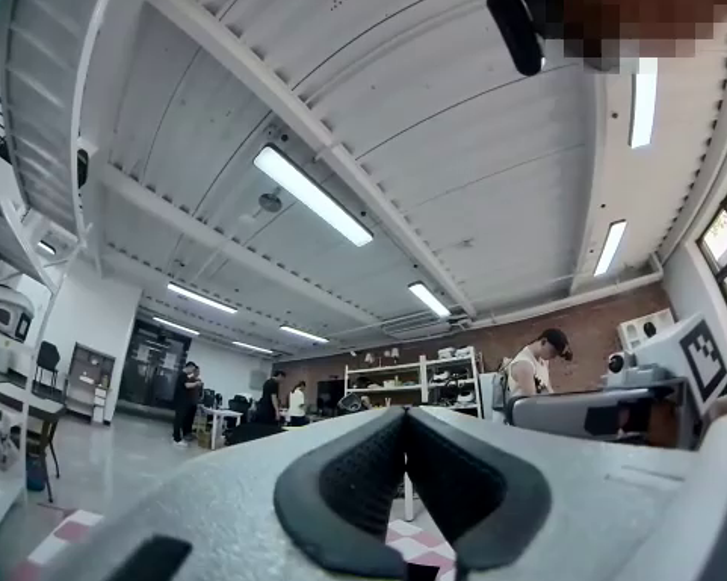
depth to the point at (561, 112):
1.12m
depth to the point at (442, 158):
1.74m
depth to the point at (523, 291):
3.59m
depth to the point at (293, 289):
3.62m
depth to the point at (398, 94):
1.34m
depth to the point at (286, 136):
1.69m
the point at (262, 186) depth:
2.16m
